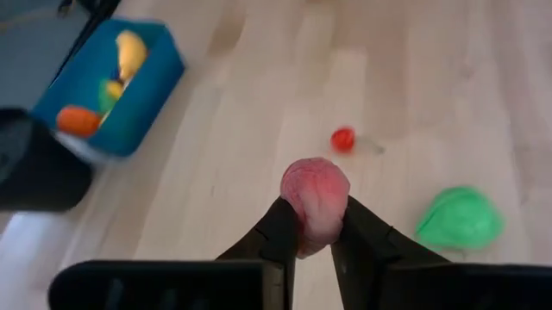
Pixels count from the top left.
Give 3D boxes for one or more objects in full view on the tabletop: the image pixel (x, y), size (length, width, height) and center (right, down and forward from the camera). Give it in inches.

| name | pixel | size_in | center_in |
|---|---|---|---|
| red cherry toy | [342, 139] | [0.9, 0.8, 0.8] | [2.8, -0.6, 11.6] |

